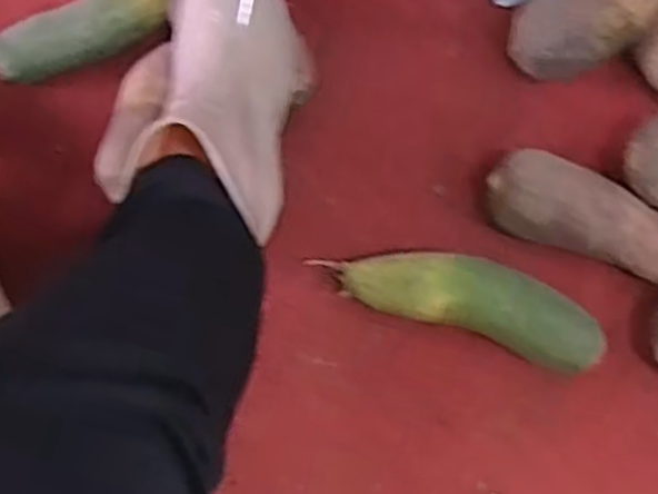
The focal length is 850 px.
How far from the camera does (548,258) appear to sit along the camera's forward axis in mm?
684

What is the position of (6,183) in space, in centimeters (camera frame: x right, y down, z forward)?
(-25.8, -5.1, 69.3)

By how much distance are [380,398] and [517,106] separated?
0.296 metres

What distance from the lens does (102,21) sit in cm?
71.5

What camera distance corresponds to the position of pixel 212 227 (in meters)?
0.499

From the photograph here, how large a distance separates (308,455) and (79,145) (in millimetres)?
320

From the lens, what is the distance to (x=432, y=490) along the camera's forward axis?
2.108 feet

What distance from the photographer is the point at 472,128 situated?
76.2 centimetres

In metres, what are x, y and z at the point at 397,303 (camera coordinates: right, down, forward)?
(0.053, 0.043, 0.652)

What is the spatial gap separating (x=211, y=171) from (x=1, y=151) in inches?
11.01

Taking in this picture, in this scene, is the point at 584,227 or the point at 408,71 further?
the point at 408,71

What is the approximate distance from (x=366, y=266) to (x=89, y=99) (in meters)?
0.292

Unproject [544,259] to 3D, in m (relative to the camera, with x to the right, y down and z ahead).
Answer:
(0.175, 0.010, 0.685)

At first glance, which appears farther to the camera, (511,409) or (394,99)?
(394,99)

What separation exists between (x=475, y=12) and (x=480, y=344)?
0.324 meters

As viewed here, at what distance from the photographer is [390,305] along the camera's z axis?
657 millimetres

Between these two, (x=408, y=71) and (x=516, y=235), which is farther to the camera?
(x=408, y=71)

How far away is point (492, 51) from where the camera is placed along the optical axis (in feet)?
2.580

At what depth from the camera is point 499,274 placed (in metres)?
0.618

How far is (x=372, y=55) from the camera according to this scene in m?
0.783

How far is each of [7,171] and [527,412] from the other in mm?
457
